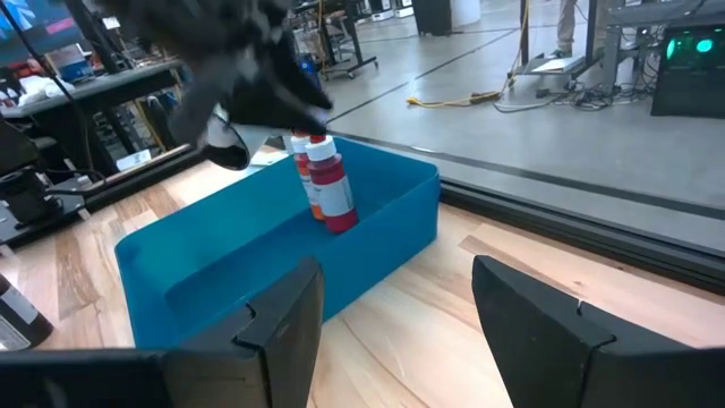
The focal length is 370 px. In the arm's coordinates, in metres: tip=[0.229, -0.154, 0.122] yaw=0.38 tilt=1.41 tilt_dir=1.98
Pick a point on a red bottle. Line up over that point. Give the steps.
Red bottle: at (331, 187)
Spot straight below the gripper: below the picture
Gap right in the picture ≈ -0.059 m
Gap up in the picture ≈ 0.236 m
Picture right, in the arm's axes = (cos(yaw), sin(yaw)) = (cos(0.38), sin(0.38)) = (0.929, 0.371)
Picture up, in the arm's axes = (-sin(yaw), cos(yaw)) = (-0.371, 0.929)
Move = gap right · picture right + gap up · picture up = -0.059 · (0.929, 0.371) + 0.236 · (-0.371, 0.929) = (-0.142, 0.197) m
New position = tip + move = (0.229, -0.154) + (-0.142, 0.197) = (0.087, 0.043) m
Length of the move = √((-0.142)² + 0.197²) = 0.243 m
Lined up to begin with (within 0.02 m)? 0.243 ≥ 0.02, so no
